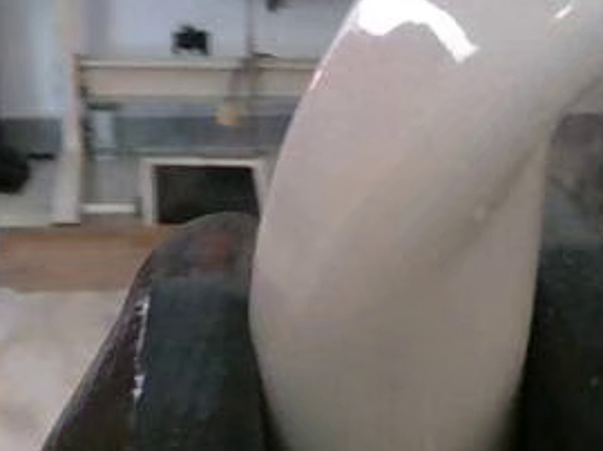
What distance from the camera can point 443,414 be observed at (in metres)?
0.065

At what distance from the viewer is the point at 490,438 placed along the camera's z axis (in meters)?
0.069

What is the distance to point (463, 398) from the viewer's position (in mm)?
65

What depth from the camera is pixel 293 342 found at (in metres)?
0.065

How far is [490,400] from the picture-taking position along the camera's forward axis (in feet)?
0.218

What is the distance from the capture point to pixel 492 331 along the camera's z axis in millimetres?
63
